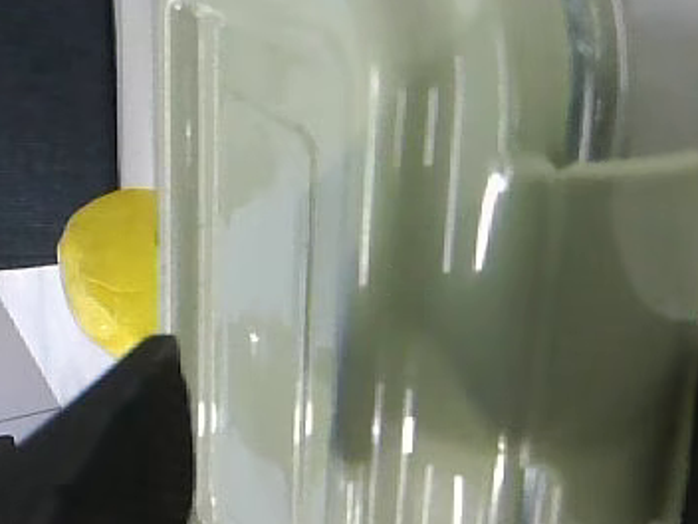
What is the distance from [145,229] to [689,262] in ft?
0.780

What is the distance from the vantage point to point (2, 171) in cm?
39.3

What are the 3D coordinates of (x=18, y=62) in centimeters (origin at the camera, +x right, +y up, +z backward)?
(-12.4, 7.6, -37.9)

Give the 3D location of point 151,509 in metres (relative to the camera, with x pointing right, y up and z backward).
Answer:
(-0.021, -0.026, -0.109)

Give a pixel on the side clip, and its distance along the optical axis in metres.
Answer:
(593,330), 0.095 metres

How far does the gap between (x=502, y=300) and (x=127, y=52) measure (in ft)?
1.061

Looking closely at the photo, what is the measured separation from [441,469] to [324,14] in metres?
0.050

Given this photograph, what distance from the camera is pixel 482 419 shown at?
9.7 cm

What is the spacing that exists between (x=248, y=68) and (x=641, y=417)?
6.6 cm

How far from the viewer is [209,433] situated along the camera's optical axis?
16.7 cm

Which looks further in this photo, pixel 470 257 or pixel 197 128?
pixel 197 128

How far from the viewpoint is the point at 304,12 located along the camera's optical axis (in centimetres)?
10.8

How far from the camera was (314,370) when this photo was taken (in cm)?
12.2

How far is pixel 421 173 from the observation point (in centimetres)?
9.8

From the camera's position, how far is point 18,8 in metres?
0.374

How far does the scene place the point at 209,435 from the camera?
0.167 metres
